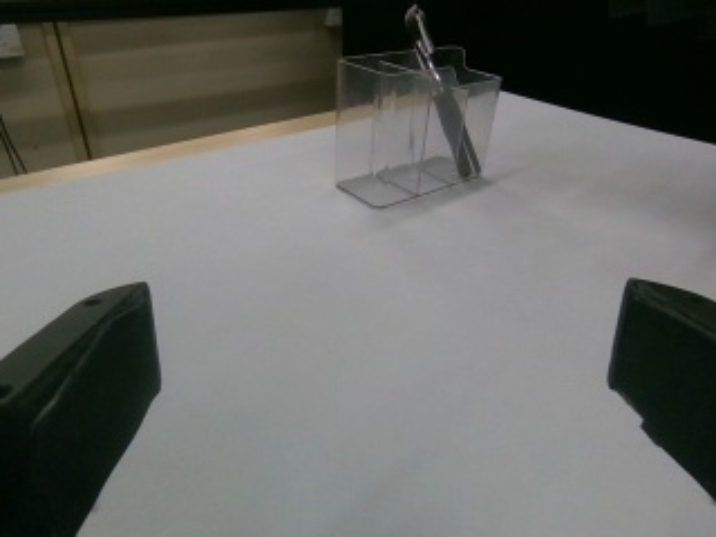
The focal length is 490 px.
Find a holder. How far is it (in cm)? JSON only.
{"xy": [412, 110], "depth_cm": 34.4}
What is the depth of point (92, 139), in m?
1.409
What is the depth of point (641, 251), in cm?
33.6
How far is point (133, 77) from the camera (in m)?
1.397
